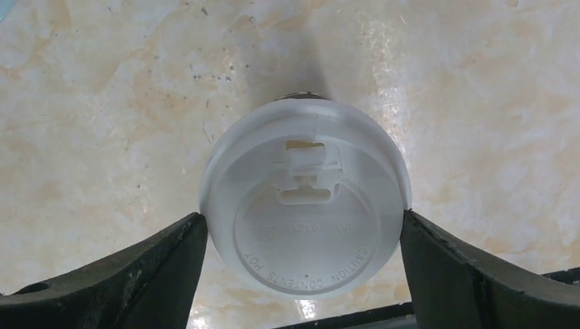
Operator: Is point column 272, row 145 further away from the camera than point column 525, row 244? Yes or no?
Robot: No
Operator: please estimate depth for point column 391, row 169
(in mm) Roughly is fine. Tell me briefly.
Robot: Somewhere near 132 millimeters.
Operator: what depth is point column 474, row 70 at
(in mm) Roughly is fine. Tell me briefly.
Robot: Somewhere near 232 millimeters.
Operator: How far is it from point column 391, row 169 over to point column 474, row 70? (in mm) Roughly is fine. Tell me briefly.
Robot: 147 millimeters
